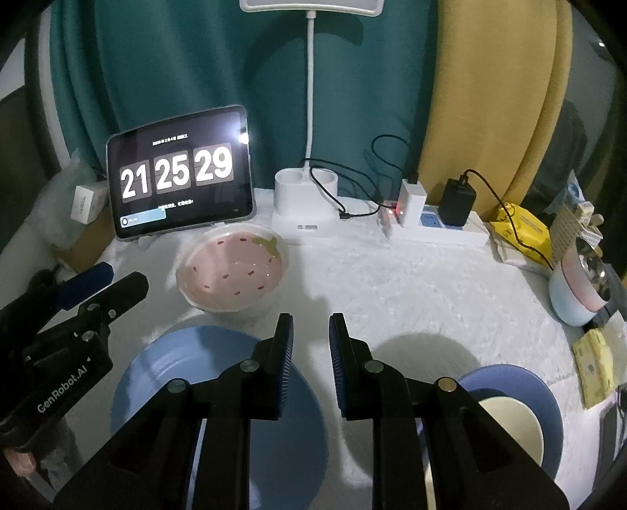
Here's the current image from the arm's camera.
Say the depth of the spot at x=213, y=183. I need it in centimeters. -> About 32.6 cm.
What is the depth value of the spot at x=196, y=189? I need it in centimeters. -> About 32.2 cm.
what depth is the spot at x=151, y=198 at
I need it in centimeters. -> About 30.6 cm.
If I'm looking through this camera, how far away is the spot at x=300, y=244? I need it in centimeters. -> About 33.3 cm.
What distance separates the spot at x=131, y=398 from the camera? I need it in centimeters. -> About 15.1 cm.
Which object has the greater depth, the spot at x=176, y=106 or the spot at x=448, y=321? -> The spot at x=176, y=106.
